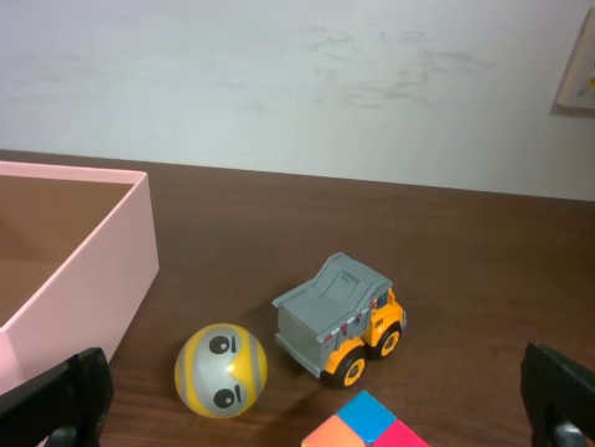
Give me the range from the camera to the point at 490,370. [cm] Just the number.

32

Check if the point at 89,20 is closer to camera than the point at 590,361. (Y/N)

N

Assess if the point at 294,144 is at a larger distance from the camera than the point at 357,35. (Y/N)

Y

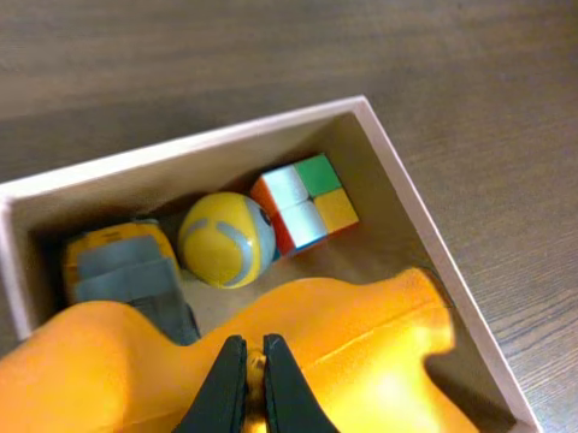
Give me the range from the camera to the point at 313,30. [cm] Just the number.

37

Check if the point at 4,253 is closer to camera than the point at 83,57. (Y/N)

Y

Assess if the point at 342,33 is at a larger distance from the camera than the point at 100,81. (Y/N)

Y

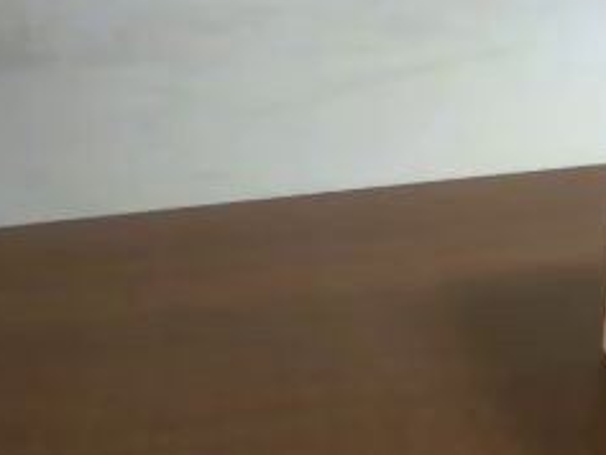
Give me the range from the camera to the point at 389,430. [cm] Just the number.

38

Check if the point at 121,154 is closer to camera than the point at 320,425. (Y/N)

N

Assess if the point at 407,323 is at a larger distance from the camera than the point at 438,123. (Y/N)

N

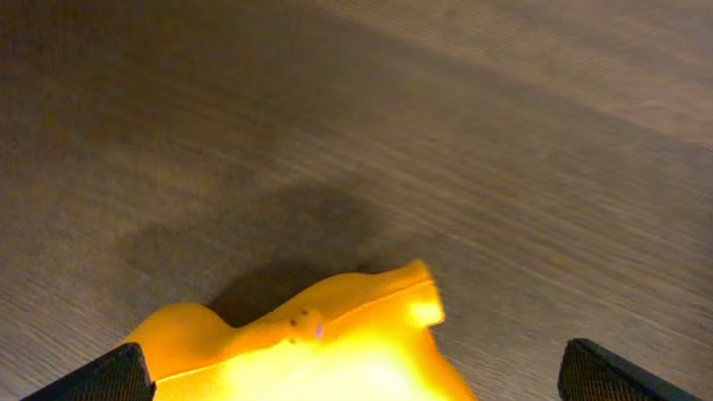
Give me the range from the camera to the point at 36,173. [cm] Just the number.

24

Check if the point at 555,239 is closer to camera than the point at 549,3. (Y/N)

Y

Assess if the point at 469,13 is at a larger distance from the camera than the point at 189,259. (Y/N)

Y

